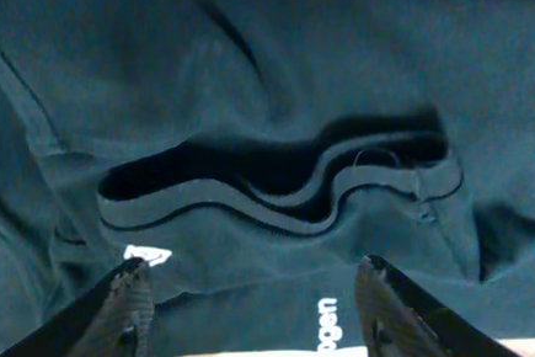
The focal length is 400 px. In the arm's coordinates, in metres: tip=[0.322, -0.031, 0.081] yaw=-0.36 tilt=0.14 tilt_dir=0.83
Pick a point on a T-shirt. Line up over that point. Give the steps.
T-shirt: pixel (253, 134)
Where the gripper would land: (243, 164)
Error right in the image ~ 0.004 m
Error up in the image ~ 0.012 m
Image right, in the arm's axes = (cos(yaw), sin(yaw)) = (cos(-0.36), sin(-0.36)) = (0.936, -0.352)
Image up, in the arm's axes = (-sin(yaw), cos(yaw)) = (0.352, 0.936)
Move = error right * image right + error up * image up = 0.004 * (0.936, -0.352) + 0.012 * (0.352, 0.936) = (0.008, 0.010) m
Goal = tip + move = (0.322, -0.031) + (0.008, 0.010) = (0.330, -0.021) m
Length of the move = sqrt(0.008**2 + 0.010**2) = 0.013 m
Lined up before the move (within 0.02 m)? 0.013 < 0.02, so yes
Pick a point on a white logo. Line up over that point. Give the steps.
White logo: pixel (330, 332)
Where the gripper would land: (243, 164)
Error right in the image ~ 0.047 m
Error up in the image ~ -0.104 m
Image right, in the arm's axes = (cos(yaw), sin(yaw)) = (cos(-0.36), sin(-0.36)) = (0.936, -0.352)
Image up, in the arm's axes = (-sin(yaw), cos(yaw)) = (0.352, 0.936)
Move = error right * image right + error up * image up = 0.047 * (0.936, -0.352) + (-0.104) * (0.352, 0.936) = (0.007, -0.114) m
Goal = tip + move = (0.322, -0.031) + (0.007, -0.114) = (0.329, -0.145) m
Length of the move = sqrt(0.007**2 + (-0.114)**2) = 0.114 m
Lined up before the move (within 0.02 m)? 0.114 >= 0.02, so no
